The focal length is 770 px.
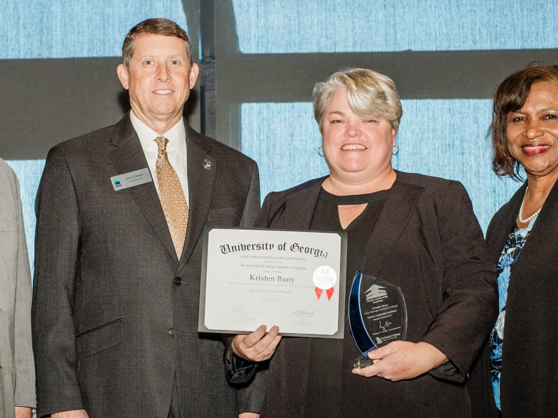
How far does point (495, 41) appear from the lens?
334 centimetres

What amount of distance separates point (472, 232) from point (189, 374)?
885 mm

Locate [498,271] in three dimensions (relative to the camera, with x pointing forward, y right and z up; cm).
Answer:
(229, 64, -19)

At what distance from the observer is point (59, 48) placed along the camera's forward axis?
3213 mm

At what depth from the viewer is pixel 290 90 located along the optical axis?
3.24 m

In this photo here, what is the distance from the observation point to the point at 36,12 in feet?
10.5

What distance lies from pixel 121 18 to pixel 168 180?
1.21m

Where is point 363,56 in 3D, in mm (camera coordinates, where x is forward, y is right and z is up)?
(3297, 349, 634)

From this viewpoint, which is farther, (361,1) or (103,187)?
(361,1)

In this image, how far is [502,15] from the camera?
11.0 feet

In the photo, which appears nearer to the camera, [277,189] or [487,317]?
[487,317]

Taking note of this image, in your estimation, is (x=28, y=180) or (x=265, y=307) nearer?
(x=265, y=307)

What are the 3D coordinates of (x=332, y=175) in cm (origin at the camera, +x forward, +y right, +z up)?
(226, 15, 9)

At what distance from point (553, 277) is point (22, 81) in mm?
2225

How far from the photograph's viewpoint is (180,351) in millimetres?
2147

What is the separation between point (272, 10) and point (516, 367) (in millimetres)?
1829

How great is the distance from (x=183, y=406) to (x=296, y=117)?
150 cm

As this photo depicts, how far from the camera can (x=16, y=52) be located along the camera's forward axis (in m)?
3.21

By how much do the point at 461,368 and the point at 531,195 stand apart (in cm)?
68

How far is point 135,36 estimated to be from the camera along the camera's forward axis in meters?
2.35

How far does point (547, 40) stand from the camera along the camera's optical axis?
3368 millimetres
